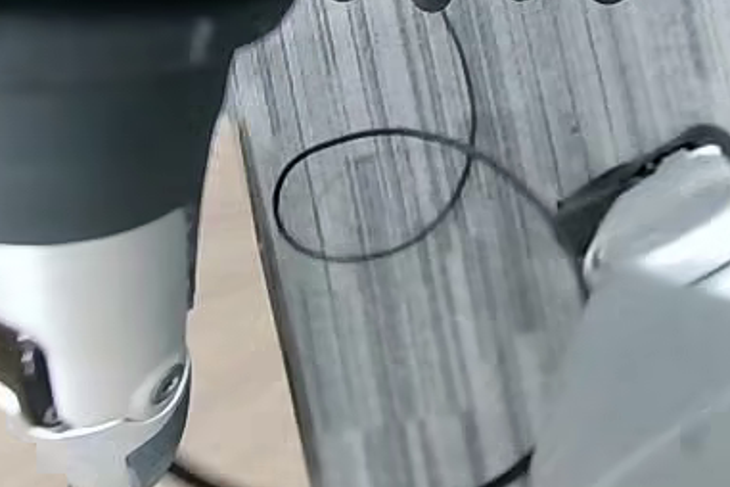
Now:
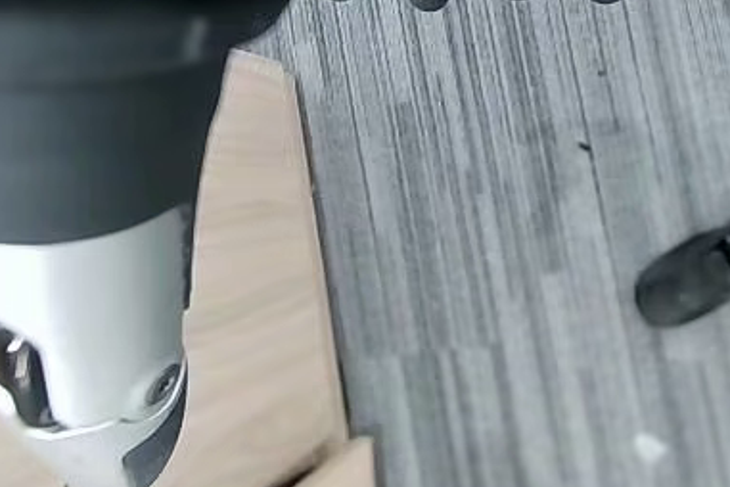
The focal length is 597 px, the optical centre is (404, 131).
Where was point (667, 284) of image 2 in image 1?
hidden
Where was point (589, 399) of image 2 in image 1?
[564, 468]
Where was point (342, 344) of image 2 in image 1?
[296, 418]
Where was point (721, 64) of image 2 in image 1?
[692, 121]
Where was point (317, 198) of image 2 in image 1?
[269, 256]
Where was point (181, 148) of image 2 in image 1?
on the gripper
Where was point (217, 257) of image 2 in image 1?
hidden
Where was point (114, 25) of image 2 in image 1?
on the gripper
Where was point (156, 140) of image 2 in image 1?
on the gripper
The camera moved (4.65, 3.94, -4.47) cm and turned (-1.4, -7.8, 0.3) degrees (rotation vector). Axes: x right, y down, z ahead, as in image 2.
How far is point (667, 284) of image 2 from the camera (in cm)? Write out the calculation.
Same point in image 1: hidden, so can't triangulate
Depth by eye ≈ 56.5 cm
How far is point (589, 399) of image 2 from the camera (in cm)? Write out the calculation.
Same point in image 1: (564, 468)
Lens distortion: small
Without the rotation = (564, 468) rotated by (1.4, 7.8, -0.3) degrees = (654, 463)
Disparity in x = 654 - 589 = 65 px
Pixels from centre = 654 - 404 = 250 px
Depth = (focal length · move right - pixels from centre · move ahead) / disparity = (597 · 4.65 - 250 · (-4.47)) / 65 = (2776.05 - (-1117.5)) / 65 = 3893.55 / 65 = 59.9 cm
